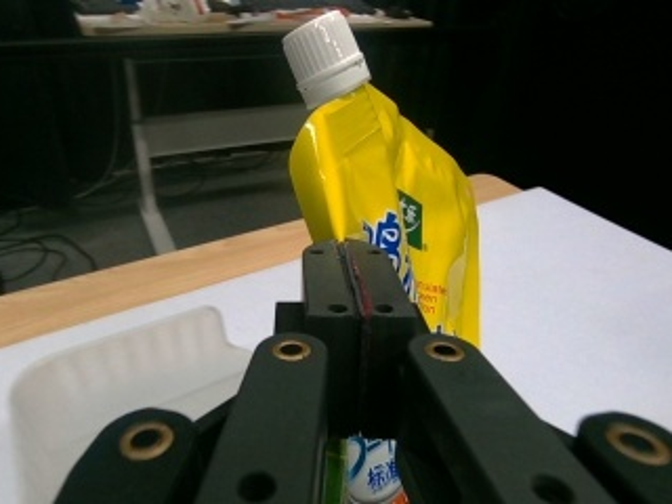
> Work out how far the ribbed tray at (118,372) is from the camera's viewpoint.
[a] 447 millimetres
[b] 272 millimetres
b
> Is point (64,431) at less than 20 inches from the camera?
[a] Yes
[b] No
a
